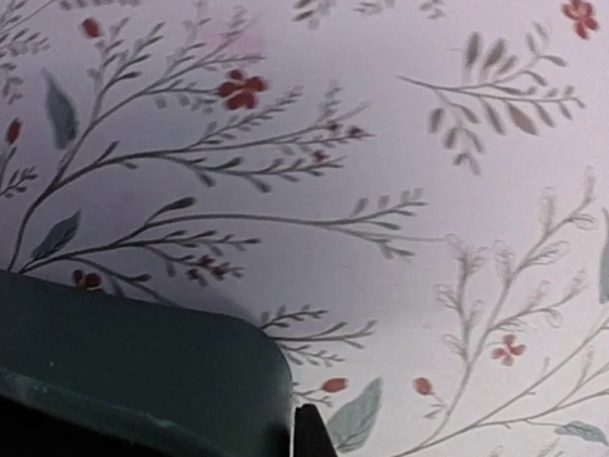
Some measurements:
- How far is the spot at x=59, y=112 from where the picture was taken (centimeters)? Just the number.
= 13.4
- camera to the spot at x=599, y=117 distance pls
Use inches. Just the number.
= 4.9
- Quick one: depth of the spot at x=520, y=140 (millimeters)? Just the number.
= 128
